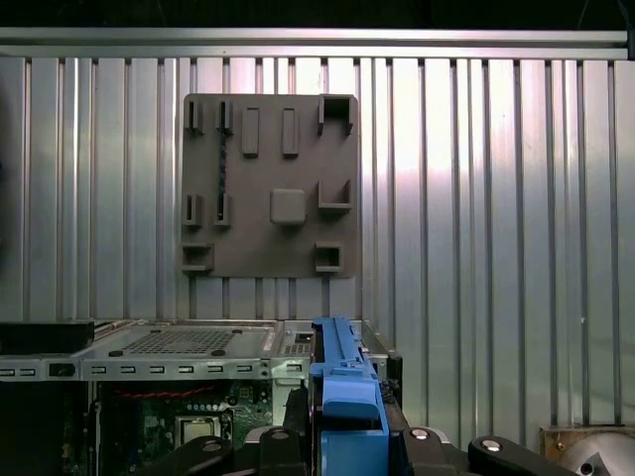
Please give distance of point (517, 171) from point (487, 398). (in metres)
0.279 m
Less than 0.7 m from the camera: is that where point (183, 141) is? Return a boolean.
true
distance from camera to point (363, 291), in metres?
0.470 m
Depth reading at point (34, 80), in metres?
0.465 m
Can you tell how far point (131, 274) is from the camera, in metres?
0.463 m
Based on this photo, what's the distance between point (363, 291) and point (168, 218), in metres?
0.248 m
